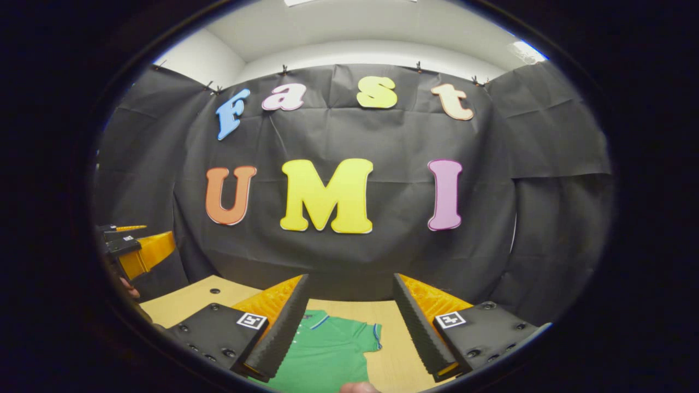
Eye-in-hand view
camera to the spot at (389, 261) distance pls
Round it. Approximately 61cm
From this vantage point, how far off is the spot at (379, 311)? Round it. Approximately 54cm
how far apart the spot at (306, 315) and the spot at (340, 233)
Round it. Approximately 38cm
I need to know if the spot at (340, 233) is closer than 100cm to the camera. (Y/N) Y
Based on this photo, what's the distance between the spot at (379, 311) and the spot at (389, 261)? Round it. Approximately 24cm
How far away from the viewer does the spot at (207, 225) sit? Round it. Approximately 62cm
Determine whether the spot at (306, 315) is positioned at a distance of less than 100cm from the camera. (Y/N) Y
